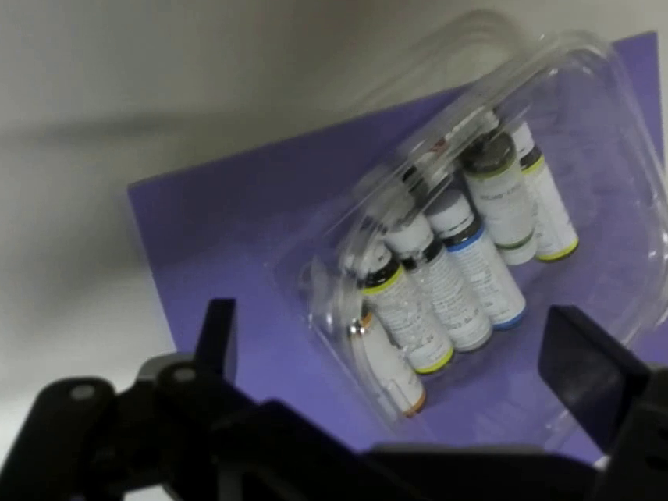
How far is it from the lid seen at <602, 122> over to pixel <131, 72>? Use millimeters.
Approximately 274 mm.
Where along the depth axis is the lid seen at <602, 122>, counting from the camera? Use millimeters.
Roughly 357 mm.
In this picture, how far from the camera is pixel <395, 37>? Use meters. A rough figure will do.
Roughly 0.28 m.
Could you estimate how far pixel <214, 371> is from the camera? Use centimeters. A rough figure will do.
About 12 cm.
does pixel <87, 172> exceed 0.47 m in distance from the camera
Nope.
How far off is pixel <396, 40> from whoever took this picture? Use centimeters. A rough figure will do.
Maybe 28 cm.
